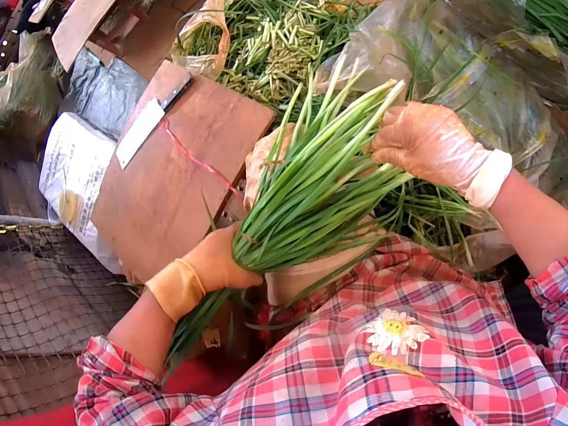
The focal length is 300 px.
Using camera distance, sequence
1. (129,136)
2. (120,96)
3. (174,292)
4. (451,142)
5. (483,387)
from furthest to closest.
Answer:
(120,96) > (129,136) > (174,292) > (451,142) > (483,387)

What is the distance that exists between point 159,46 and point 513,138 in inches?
49.49

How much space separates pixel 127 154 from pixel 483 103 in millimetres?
812

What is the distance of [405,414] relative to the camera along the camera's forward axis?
0.492ft

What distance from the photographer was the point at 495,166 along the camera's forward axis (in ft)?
0.658

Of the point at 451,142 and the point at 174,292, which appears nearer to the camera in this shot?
the point at 451,142

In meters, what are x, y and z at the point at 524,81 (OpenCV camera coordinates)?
(0.538, -0.321, 0.464)

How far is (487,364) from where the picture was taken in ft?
0.557

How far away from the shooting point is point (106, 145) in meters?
0.809

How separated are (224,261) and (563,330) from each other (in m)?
0.347

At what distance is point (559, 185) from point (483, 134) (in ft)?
0.894

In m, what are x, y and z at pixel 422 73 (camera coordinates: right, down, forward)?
(0.268, -0.289, 0.503)

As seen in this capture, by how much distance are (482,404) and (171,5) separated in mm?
1526

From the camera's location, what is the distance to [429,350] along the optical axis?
0.618 feet

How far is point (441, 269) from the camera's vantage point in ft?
1.128

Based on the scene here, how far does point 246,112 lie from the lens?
1.759 ft

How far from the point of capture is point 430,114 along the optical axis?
231mm

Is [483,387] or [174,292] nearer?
[483,387]

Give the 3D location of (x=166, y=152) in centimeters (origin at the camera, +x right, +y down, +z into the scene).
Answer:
(-25.9, -12.8, 59.2)

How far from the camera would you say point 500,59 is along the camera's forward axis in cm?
45.8

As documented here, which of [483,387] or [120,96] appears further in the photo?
[120,96]

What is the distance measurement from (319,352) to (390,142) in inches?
8.05

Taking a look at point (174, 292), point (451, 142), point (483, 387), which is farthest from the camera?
point (174, 292)
